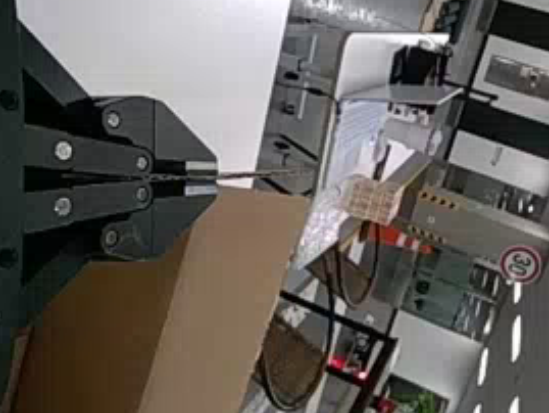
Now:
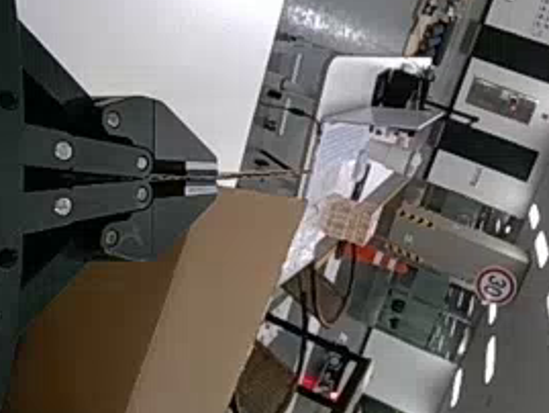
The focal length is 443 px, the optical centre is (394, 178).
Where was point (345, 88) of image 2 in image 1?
[363, 66]
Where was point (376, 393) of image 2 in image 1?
[403, 373]
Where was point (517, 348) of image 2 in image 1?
[543, 327]
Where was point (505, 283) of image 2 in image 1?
[529, 262]
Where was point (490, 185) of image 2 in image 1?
[512, 164]
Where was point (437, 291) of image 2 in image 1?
[461, 271]
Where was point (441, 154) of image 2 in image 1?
[461, 134]
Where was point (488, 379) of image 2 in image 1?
[515, 358]
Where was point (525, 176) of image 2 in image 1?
[548, 154]
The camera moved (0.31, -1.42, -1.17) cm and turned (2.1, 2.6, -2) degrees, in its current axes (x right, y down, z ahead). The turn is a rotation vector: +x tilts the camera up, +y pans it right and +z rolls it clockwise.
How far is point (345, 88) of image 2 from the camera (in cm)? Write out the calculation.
Match in image 1: (363, 66)
Lens distortion: small
With the camera's turn undone = (363, 66) rotated by (-2.1, -2.6, 2) degrees = (347, 81)
Disparity in y = 81 − 88 = -7 px, too small to triangulate
Depth ≈ 113.9 cm
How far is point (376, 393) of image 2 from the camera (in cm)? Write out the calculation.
Match in image 1: (403, 373)
Lens distortion: small
With the camera's turn undone = (403, 373) rotated by (-2.1, -2.6, 2) degrees = (376, 393)
Disparity in x = 376 − 376 = 0 px, too small to triangulate
Depth ≈ 1101.5 cm
